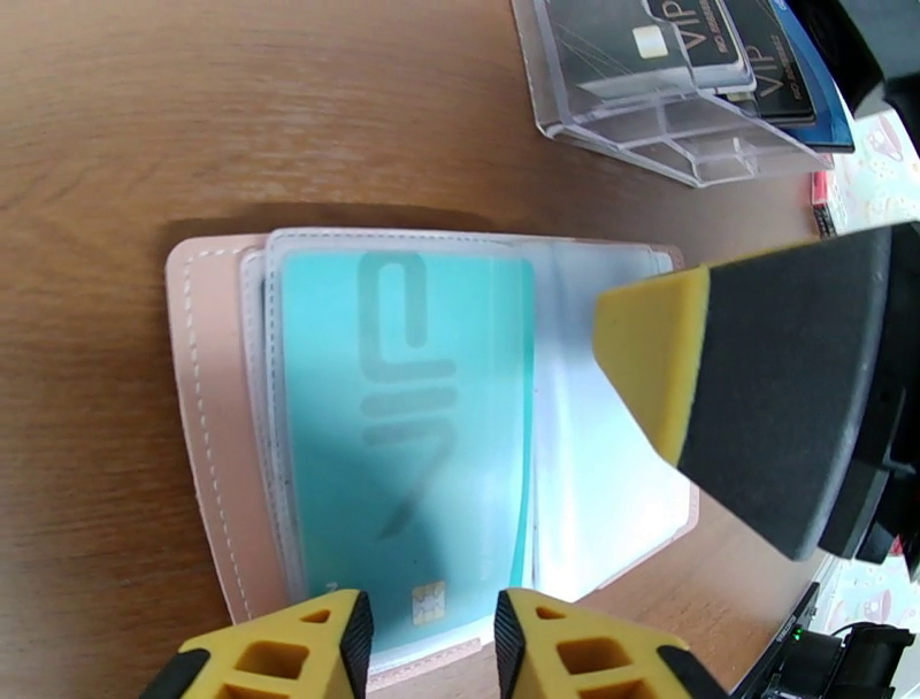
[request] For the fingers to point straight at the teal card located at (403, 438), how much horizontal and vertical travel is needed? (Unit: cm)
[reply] 1.0 left, 2.8 up
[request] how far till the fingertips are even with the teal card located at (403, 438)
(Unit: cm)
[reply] 1.9
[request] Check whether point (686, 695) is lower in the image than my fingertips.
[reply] yes
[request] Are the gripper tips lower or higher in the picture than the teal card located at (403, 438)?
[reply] lower
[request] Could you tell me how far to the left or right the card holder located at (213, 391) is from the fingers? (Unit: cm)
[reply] 4.3 left
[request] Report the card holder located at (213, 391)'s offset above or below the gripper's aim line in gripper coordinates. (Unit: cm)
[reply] 4.3 up
